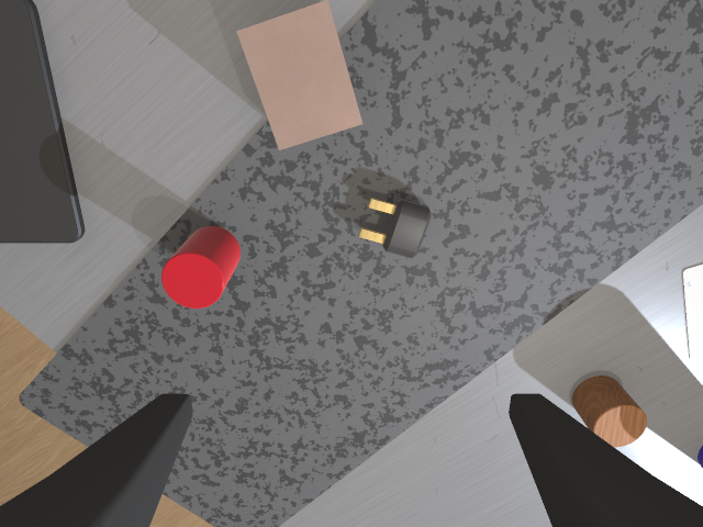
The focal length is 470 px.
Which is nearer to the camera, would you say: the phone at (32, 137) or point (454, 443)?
The phone at (32, 137) is in front.

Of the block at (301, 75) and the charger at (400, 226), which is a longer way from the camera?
The charger is farther.

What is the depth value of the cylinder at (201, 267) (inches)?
Roughly 11.4 in from the viewpoint.

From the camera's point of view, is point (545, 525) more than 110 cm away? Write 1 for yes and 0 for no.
0

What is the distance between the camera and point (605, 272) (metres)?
About 0.353 m.

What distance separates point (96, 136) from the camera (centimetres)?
Looks like 31.2 cm.

